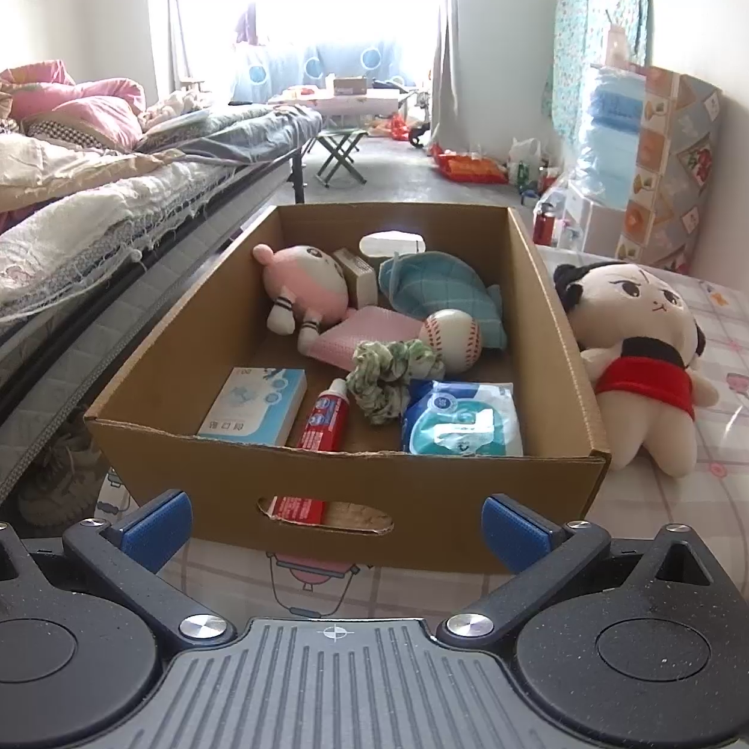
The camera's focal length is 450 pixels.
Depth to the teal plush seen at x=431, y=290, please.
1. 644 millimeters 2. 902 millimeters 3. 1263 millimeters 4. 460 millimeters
4.

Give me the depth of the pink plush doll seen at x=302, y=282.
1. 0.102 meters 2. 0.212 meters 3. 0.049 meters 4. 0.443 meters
4.

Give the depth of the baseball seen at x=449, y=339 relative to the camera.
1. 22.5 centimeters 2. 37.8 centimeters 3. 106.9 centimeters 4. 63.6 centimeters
2.

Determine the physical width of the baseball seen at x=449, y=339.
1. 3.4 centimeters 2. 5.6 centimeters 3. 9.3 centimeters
2.

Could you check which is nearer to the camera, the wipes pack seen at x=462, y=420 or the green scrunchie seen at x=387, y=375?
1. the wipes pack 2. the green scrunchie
1.

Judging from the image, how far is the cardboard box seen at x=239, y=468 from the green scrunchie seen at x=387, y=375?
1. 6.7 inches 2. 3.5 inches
1.

